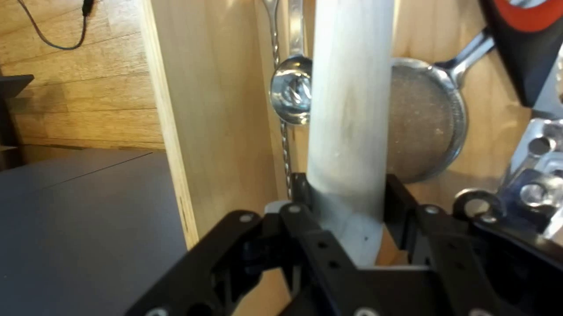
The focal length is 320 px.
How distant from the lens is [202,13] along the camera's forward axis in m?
0.183

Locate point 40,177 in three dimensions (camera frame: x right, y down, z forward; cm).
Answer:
(-77.4, 5.9, 102.7)

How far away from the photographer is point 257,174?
0.765 feet

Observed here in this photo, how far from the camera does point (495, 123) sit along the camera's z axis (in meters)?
0.169

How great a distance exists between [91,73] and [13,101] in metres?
0.890

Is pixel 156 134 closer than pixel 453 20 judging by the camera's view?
No

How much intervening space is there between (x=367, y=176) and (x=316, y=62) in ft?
0.191

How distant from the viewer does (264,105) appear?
0.236m

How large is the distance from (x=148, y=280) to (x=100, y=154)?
1127 mm

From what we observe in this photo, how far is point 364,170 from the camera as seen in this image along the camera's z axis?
14.9 centimetres

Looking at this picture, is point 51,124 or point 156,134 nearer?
point 156,134

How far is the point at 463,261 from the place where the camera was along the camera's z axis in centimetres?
9.0

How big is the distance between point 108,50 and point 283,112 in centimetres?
139.8

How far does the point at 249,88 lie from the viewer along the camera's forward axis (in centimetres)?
22.1

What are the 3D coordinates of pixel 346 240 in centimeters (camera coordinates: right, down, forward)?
(3.0, 3.9, 15.5)

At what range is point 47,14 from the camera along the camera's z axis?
1.485 m

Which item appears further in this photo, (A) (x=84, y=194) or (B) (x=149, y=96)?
(B) (x=149, y=96)

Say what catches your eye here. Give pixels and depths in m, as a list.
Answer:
- twisted-stem utensil [286, 154]: 0.246 m
